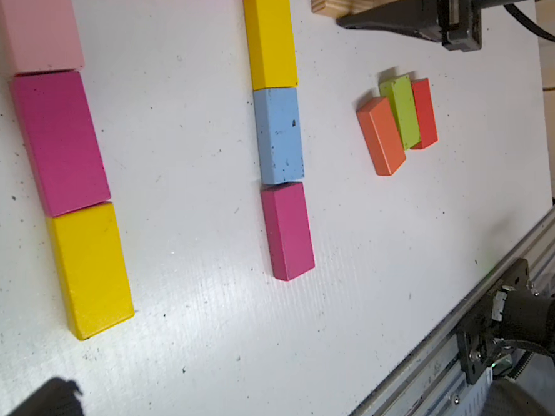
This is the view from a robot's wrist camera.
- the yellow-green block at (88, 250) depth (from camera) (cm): 20
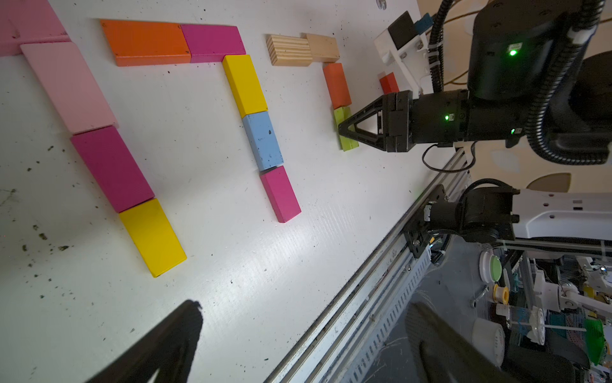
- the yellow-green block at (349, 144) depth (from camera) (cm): 34
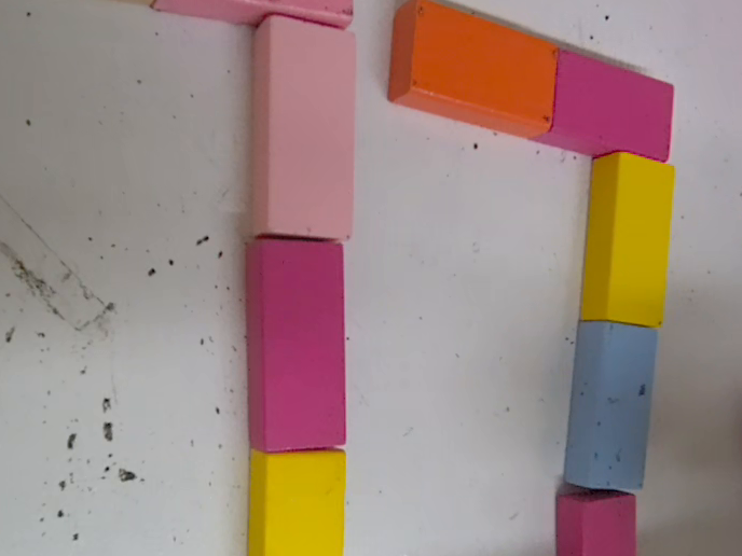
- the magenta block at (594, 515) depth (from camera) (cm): 28
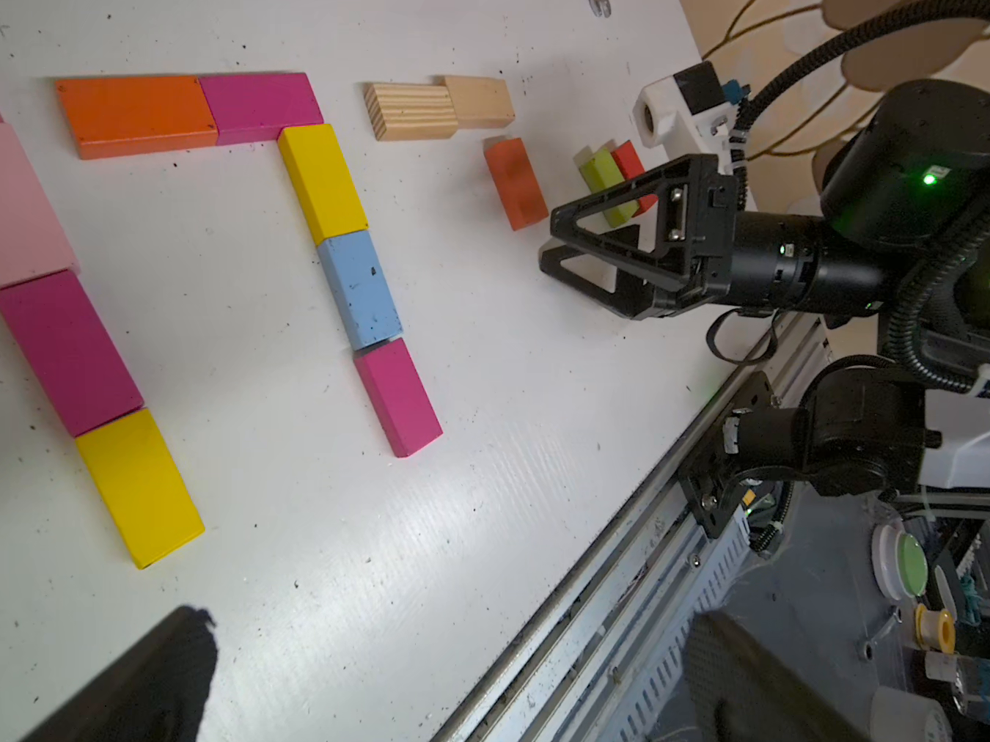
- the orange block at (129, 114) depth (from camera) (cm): 23
